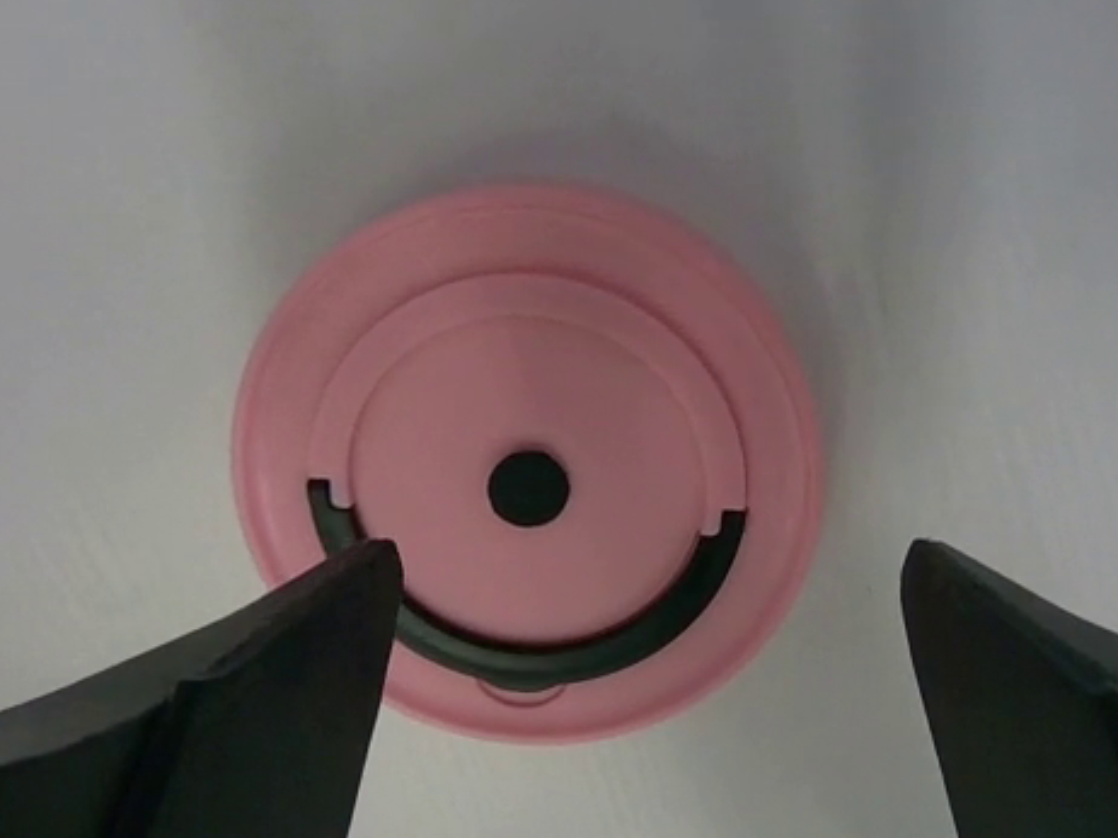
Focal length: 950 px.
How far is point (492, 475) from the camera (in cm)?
19.3
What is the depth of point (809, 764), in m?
0.23
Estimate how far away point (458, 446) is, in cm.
19.3
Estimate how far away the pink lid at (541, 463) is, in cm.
19.5
